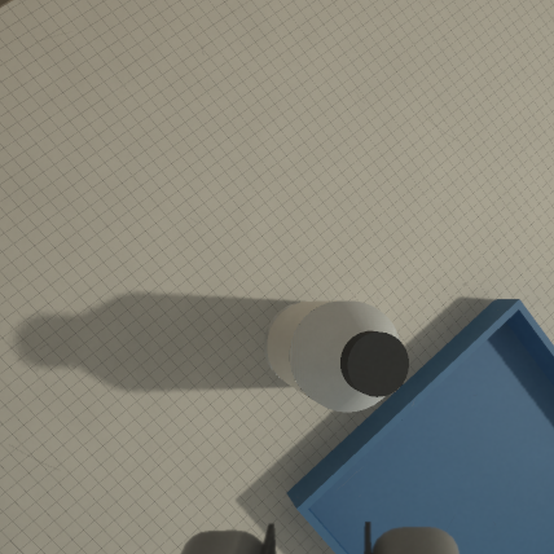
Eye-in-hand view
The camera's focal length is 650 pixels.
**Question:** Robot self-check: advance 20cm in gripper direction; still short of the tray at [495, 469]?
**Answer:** Yes

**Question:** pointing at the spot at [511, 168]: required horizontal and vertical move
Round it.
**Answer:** 12cm right, then 6cm up

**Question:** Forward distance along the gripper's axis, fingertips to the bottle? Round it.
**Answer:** 21cm

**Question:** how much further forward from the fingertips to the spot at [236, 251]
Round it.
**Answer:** 34cm

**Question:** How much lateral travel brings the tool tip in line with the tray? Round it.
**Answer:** 10cm right

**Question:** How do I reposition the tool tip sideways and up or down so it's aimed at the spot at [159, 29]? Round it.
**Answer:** 13cm left, then 15cm up

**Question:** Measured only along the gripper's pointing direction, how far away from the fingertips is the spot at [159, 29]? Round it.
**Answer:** 36cm

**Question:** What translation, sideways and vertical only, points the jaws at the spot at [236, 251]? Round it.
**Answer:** 8cm left, then 0cm up

